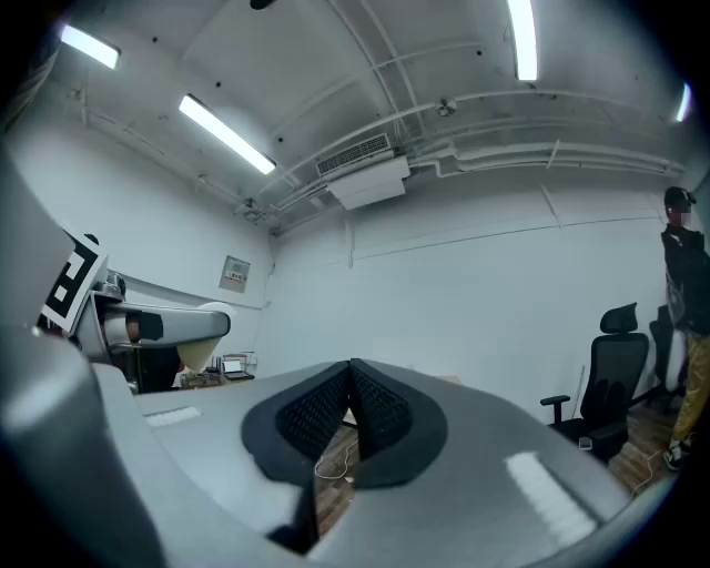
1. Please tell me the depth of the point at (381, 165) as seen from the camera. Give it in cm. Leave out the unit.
135.3
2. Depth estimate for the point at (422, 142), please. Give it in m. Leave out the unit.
1.284
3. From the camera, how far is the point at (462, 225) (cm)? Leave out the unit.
146.9
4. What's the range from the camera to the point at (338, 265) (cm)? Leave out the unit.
200.3
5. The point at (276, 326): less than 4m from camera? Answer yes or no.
yes
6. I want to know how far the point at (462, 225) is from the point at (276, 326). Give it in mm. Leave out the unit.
2617
